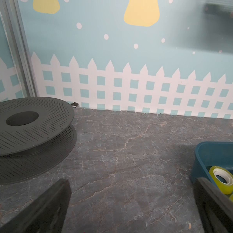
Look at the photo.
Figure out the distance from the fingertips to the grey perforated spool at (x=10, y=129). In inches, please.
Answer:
Estimated at 10.4 in.
